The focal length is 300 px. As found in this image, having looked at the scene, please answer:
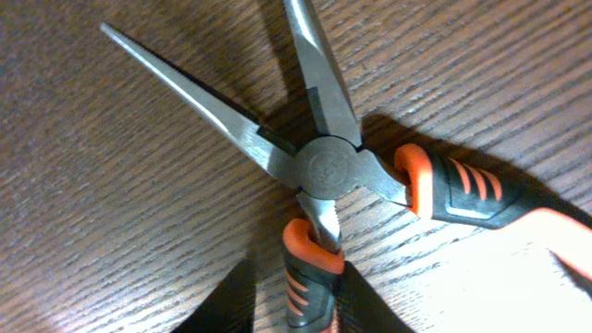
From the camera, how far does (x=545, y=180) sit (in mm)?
88

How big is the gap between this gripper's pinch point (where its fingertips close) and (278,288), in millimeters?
10

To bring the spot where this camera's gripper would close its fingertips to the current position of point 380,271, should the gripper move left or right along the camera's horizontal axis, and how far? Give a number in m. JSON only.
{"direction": "right", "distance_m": 0.029}

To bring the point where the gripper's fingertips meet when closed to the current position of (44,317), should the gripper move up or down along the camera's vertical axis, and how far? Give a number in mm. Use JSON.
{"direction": "down", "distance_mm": 18}

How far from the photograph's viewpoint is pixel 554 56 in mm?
77

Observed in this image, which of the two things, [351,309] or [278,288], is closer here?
[351,309]

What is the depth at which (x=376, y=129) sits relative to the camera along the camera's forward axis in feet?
0.272

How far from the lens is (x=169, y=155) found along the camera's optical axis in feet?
0.280

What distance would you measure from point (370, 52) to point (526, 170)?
0.192ft

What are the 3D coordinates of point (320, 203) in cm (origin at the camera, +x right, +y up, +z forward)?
(0.7, -1.0, 7.5)

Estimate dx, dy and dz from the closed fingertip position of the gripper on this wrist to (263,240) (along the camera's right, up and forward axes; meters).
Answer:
(-0.009, 0.011, -0.001)

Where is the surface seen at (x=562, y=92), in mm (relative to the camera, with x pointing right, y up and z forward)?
(73, 20, 80)

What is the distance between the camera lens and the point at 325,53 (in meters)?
0.066

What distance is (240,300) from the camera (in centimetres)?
7.2

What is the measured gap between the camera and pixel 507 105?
0.267ft

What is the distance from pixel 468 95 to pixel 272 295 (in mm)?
86

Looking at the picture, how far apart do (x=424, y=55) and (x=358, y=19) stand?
0.019 meters

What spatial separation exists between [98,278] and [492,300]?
0.438ft

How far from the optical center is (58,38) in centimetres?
7.5

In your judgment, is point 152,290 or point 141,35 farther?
point 152,290

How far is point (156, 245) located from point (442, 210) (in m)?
0.084

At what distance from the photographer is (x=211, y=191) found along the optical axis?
89 millimetres

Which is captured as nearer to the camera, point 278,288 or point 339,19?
point 339,19

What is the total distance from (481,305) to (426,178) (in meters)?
0.066

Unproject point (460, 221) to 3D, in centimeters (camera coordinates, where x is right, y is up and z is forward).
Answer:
(4.2, -1.4, 7.5)
